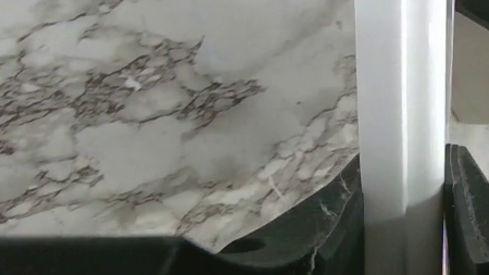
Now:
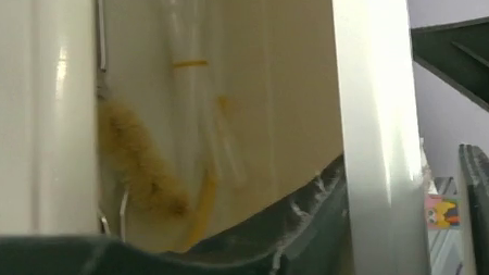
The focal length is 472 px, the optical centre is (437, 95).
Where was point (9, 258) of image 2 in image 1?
on the gripper
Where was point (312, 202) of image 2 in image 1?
on the gripper
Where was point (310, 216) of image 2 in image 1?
on the gripper
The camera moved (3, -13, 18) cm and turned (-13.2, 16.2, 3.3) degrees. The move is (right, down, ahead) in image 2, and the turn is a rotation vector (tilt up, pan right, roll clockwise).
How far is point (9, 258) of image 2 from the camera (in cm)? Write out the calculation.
Match in image 1: it moves with the camera, so can't triangulate
Depth ≈ 3.3 cm
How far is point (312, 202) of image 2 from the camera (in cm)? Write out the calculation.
Match in image 1: it moves with the camera, so can't triangulate
Depth ≈ 9.4 cm
